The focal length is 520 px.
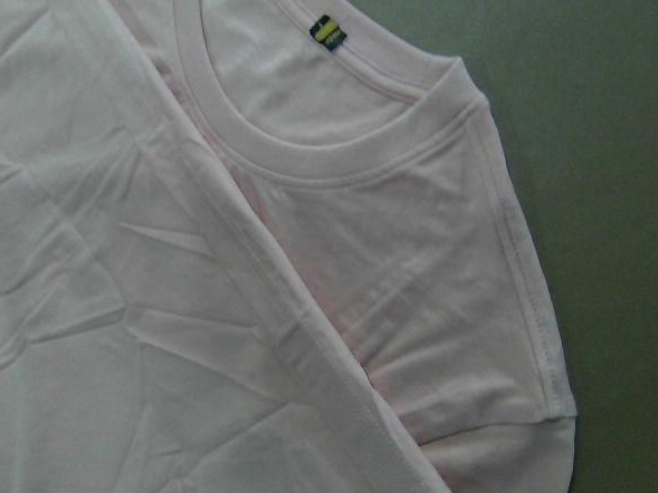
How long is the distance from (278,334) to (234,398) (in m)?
0.040

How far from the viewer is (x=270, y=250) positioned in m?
0.245

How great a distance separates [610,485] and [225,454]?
166 mm

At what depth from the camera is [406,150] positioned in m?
0.228

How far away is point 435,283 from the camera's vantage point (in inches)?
8.71

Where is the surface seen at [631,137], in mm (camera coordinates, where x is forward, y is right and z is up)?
(199, 117, 42)

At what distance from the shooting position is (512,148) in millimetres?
214

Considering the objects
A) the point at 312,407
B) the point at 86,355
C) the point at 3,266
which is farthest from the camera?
the point at 3,266

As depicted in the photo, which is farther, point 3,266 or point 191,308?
point 3,266

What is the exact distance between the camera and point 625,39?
20.2 centimetres

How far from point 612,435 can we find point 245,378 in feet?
0.516

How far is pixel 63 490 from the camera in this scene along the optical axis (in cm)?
28.2

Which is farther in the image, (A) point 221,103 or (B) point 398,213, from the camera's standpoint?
(A) point 221,103

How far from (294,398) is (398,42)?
0.169 metres

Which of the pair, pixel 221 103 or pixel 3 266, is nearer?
pixel 221 103

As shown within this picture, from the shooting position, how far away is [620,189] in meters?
0.199

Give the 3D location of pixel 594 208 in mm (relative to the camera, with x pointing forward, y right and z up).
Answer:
(202, 104, 15)

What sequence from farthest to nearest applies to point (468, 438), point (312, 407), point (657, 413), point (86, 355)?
point (86, 355) → point (312, 407) → point (468, 438) → point (657, 413)

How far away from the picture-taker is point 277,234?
24.9 cm

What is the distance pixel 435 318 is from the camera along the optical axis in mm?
221

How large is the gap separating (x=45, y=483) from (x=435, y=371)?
22.9cm

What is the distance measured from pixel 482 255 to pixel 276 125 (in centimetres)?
11.5

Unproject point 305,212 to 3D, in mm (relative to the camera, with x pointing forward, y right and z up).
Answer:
(243, -11, 16)
